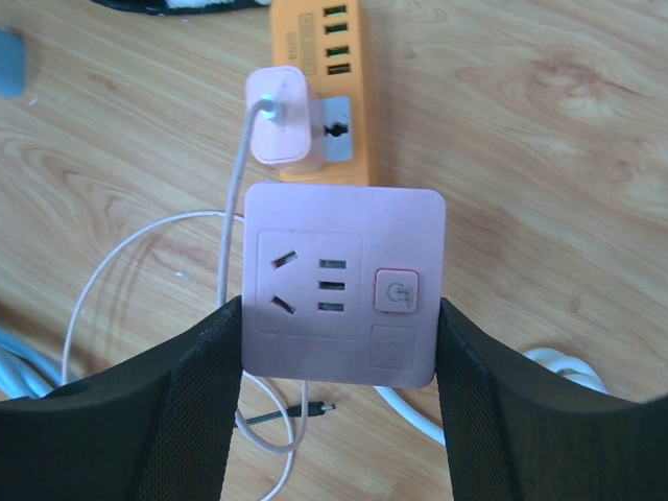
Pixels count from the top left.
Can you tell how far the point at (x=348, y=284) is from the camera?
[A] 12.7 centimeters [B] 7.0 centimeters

A

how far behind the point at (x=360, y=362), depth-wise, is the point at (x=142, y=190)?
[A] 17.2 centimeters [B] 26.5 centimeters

A

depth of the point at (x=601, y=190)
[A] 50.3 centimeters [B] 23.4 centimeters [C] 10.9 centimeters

B

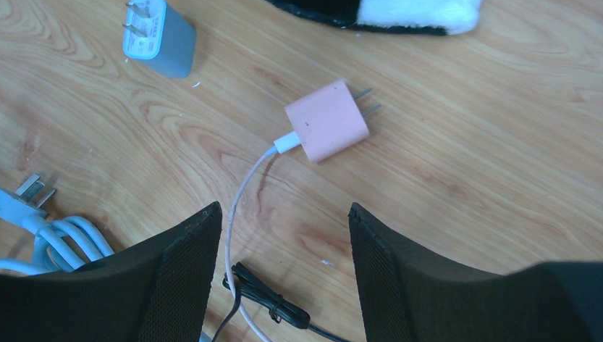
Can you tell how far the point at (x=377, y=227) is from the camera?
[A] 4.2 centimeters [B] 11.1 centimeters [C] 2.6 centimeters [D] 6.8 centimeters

B

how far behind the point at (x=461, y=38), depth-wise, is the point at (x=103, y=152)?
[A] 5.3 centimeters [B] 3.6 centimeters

B

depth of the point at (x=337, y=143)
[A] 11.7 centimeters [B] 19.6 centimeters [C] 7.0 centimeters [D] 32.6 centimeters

B

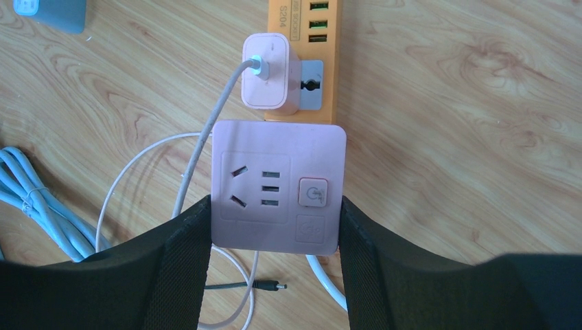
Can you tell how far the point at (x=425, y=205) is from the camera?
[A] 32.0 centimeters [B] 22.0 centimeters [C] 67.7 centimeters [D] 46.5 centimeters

B

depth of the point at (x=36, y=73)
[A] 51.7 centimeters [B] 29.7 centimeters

B

